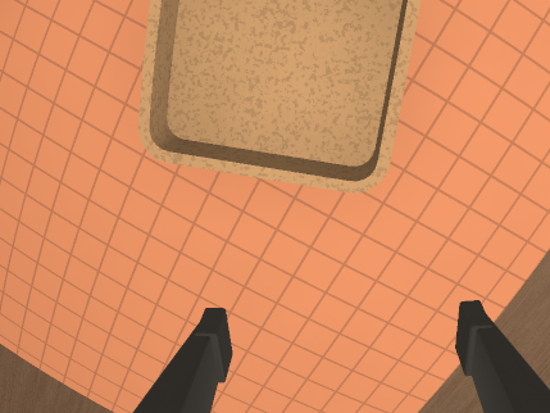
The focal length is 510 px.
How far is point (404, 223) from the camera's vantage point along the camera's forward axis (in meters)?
0.248

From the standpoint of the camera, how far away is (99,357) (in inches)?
12.15

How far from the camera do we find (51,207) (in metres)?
0.274

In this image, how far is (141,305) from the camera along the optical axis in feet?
0.945

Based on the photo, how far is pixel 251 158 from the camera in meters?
0.230

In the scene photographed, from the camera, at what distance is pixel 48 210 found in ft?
0.903

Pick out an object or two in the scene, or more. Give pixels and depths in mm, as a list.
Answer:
- tray (277,57): 225 mm

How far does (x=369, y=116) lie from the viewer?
0.749 ft

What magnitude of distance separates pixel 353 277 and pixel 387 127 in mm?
90

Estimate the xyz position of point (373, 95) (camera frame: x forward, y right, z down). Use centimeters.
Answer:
(22.5, 4.5, -5.1)

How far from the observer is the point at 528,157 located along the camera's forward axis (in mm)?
226

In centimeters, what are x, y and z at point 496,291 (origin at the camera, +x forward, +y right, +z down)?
(25.4, 11.9, 4.8)
